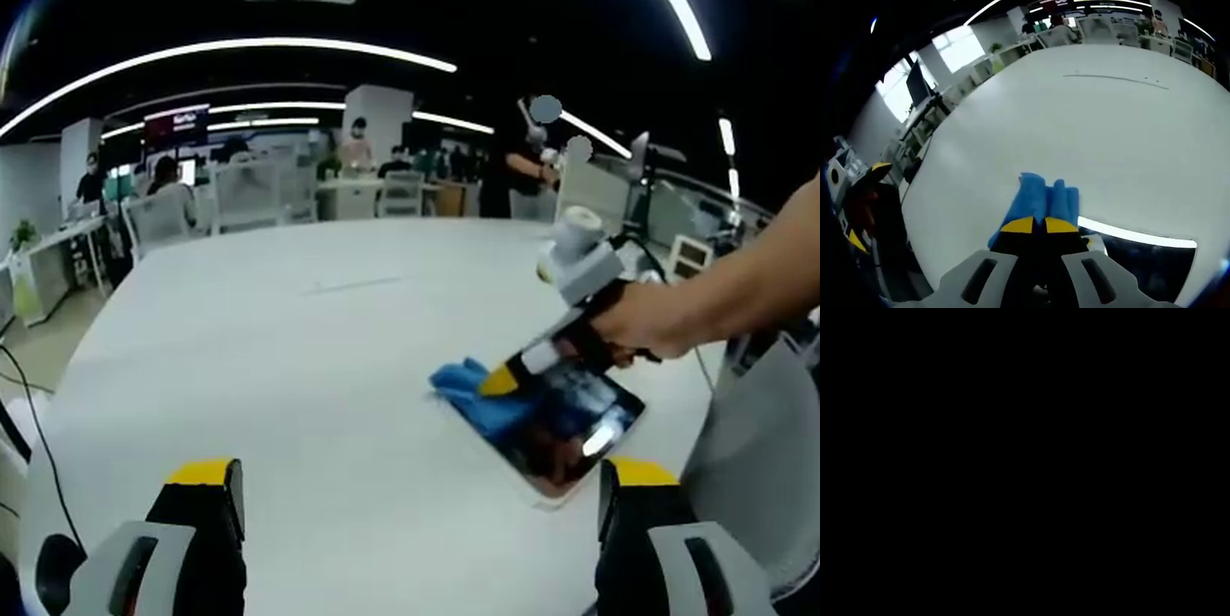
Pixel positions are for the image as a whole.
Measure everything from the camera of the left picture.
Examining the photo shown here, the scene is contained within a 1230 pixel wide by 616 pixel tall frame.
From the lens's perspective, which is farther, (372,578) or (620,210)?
(620,210)

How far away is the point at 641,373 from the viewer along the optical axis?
385mm

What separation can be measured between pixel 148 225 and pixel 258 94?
344.9 centimetres

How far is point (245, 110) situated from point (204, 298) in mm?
4712

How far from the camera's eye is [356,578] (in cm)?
15.1

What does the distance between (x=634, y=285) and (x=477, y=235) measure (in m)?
0.923

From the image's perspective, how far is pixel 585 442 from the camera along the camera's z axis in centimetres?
26.4

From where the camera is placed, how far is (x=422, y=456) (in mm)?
257

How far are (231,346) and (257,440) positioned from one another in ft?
0.585

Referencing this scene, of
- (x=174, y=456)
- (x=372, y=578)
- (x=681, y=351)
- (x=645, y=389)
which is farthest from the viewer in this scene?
(x=645, y=389)

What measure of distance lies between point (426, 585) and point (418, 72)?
17.142ft

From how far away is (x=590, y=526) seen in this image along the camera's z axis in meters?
0.182

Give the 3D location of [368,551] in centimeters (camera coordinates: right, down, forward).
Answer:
(-3.0, 17.0, 17.1)

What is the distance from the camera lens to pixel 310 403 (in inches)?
12.04

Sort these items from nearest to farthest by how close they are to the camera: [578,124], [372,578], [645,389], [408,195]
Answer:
1. [372,578]
2. [645,389]
3. [408,195]
4. [578,124]

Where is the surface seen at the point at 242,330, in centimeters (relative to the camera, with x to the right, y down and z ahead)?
(-24.8, 3.1, 42.0)

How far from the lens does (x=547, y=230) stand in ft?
4.735

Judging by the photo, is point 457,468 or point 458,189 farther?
point 458,189

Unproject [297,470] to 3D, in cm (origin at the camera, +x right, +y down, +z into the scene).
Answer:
(-9.6, 13.7, 22.8)

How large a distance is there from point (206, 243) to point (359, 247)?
52.0 centimetres

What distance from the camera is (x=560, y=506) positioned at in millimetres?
205

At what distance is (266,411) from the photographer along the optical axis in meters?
0.286

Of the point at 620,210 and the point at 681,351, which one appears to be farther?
the point at 620,210
